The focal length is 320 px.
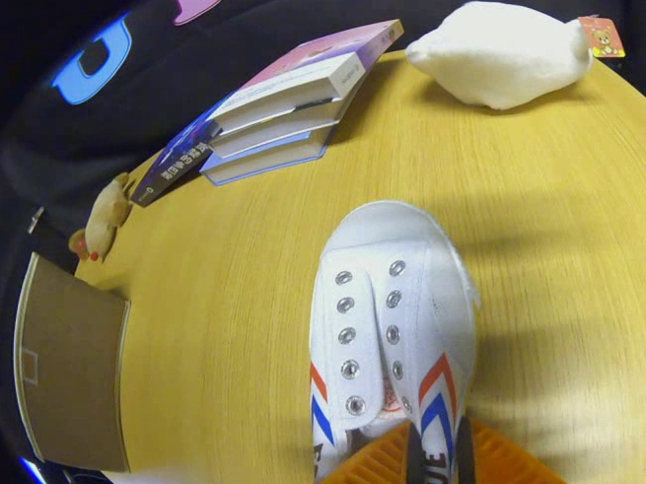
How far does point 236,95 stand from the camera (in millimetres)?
340

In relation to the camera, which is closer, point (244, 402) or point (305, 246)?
point (244, 402)

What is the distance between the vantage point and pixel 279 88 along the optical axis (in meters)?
0.28

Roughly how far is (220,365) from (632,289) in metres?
0.30

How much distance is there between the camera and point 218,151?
0.37 meters

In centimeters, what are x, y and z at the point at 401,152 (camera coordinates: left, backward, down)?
(-6.5, -28.0, -9.5)

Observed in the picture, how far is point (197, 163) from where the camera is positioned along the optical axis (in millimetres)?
434

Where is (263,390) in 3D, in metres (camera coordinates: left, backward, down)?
(0.050, -0.206, 0.114)

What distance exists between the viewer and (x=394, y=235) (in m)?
0.17

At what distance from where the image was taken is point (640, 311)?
10.8 cm

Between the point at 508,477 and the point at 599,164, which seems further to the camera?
the point at 599,164

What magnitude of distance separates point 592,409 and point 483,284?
10.4 cm

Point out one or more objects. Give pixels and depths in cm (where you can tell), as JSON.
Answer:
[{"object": "pale wood-grain round tabletop", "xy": [611, 323], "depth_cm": 11.5}, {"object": "small tan plush toy", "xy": [105, 216]}, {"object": "storage box", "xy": [72, 375]}]

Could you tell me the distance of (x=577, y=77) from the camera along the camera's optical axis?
198 millimetres

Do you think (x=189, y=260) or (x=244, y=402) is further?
(x=189, y=260)

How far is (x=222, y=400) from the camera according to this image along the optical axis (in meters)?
0.22

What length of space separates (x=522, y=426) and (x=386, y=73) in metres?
0.52
